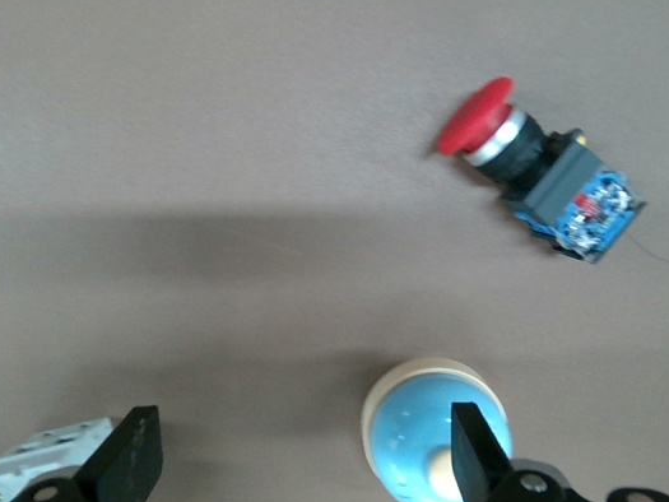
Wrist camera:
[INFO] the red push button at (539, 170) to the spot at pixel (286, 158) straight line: 0.104 m
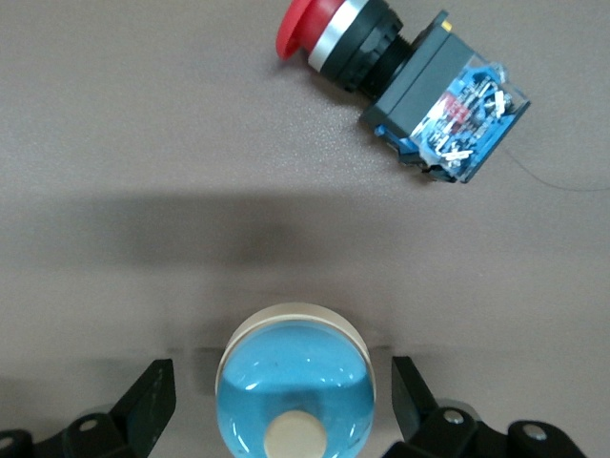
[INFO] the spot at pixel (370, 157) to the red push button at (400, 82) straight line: 0.035 m
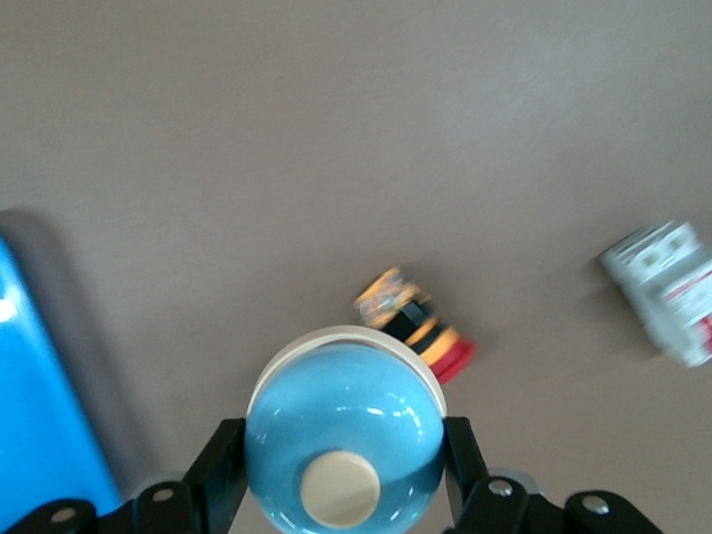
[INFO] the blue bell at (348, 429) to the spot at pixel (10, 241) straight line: 0.338 m
